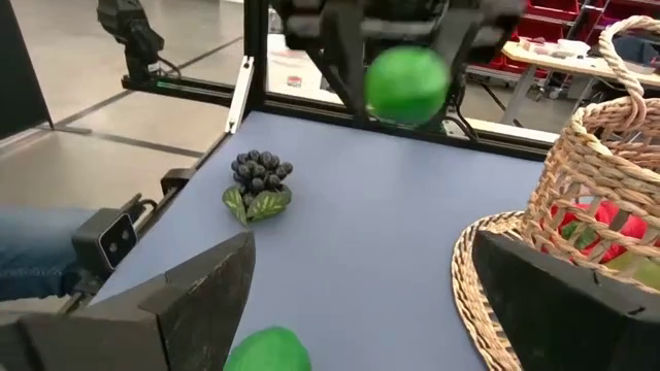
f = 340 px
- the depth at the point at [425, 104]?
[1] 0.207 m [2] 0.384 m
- 1
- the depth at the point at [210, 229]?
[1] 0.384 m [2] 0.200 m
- 1
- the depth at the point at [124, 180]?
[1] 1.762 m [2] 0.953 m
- 1
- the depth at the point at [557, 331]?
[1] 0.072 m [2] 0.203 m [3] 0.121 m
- 1
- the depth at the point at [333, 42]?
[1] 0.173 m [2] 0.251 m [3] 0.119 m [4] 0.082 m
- 2
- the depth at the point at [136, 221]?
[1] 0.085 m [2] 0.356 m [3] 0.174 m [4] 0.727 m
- 2
